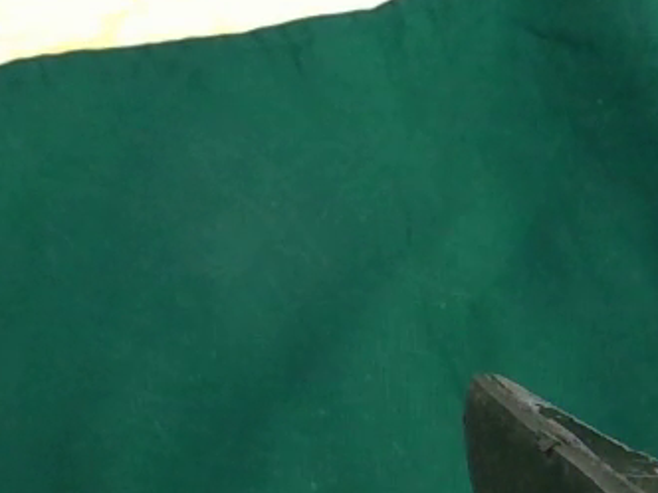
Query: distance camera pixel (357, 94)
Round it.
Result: approximately 0.37m
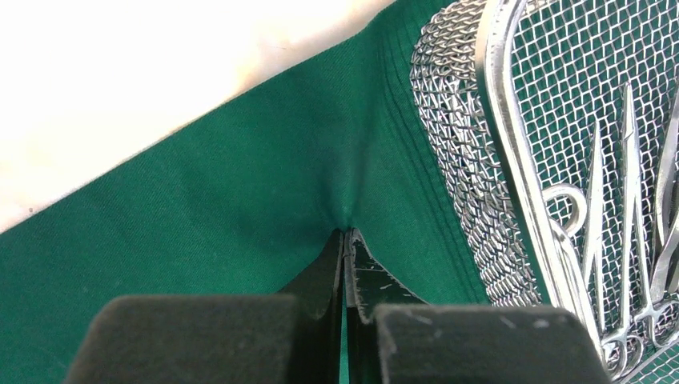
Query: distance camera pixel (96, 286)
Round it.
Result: approximately 0.13m
